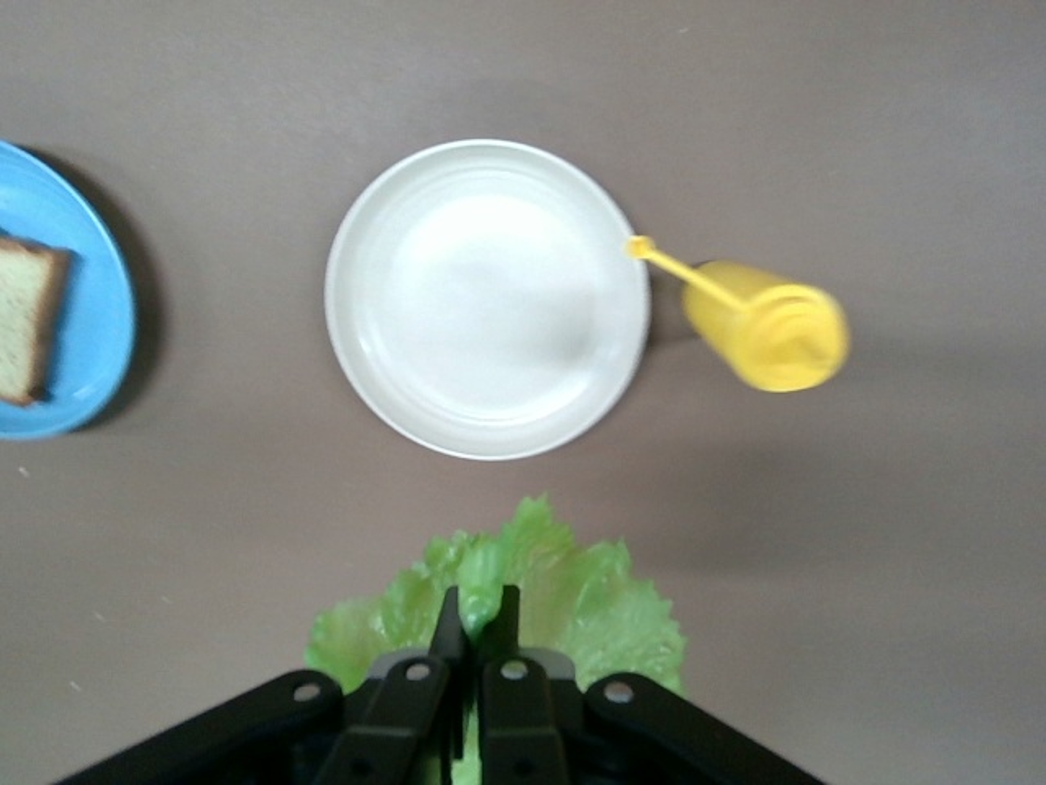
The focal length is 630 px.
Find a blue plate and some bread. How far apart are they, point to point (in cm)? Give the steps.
Blue plate: at (44, 211), depth: about 41.1 cm
Bread: at (35, 270), depth: about 40.1 cm
Difference across the image: about 4.1 cm
Depth difference = 41.1 - 40.1 = 1.0 cm
Total distance = sqrt(difference across the image^2 + depth difference^2) = sqrt(4.1^2 + 1.0^2) = 4.2 cm
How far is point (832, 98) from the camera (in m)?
0.370
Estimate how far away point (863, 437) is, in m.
0.427
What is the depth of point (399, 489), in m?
0.458
